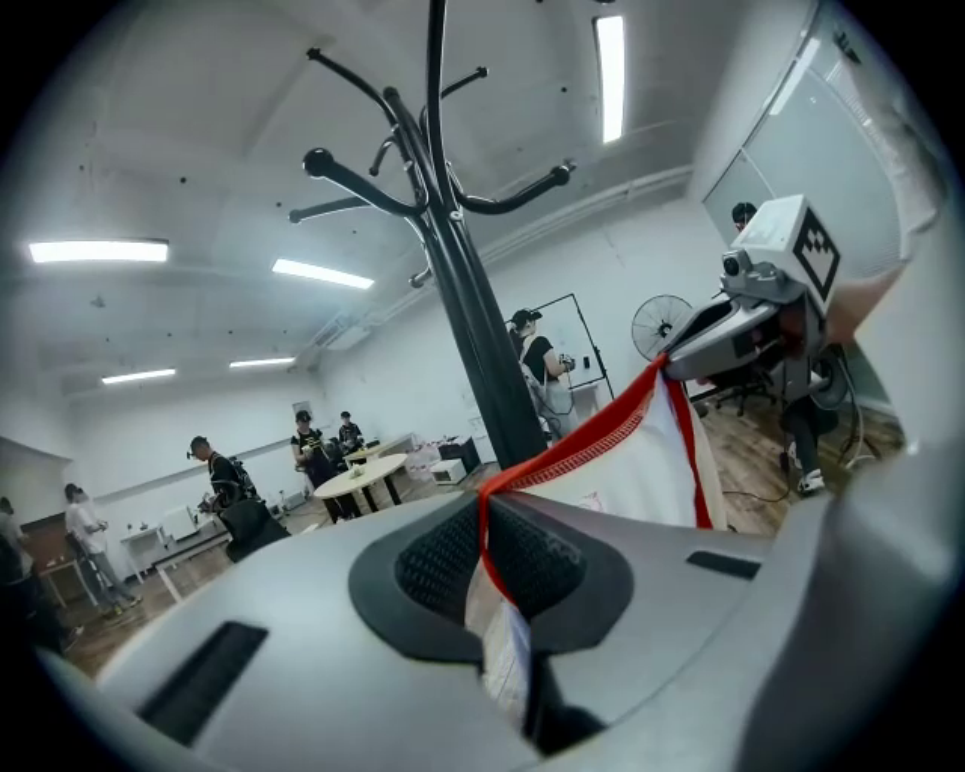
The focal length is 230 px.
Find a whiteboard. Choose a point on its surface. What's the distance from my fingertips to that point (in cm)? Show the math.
Where the fingertips would meet: at (496, 489), depth ≈ 11.0 cm
Whiteboard: at (561, 326), depth ≈ 220.1 cm
Ahead = object depth − fingertip depth = 220.1 − 11.0 = 209.1 cm
Right of the fingertips ≈ 81.3 cm
Down from the fingertips ≈ -63.7 cm
Total distance = √(ahead² + right² + down²) = √(209.1² + 81.3² + (-63.7)²) = 233.2 cm
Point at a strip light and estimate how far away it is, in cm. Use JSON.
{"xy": [282, 266], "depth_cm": 156.8}
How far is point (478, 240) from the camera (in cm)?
314.7
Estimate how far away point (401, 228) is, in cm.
272.9
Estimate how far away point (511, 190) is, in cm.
242.7
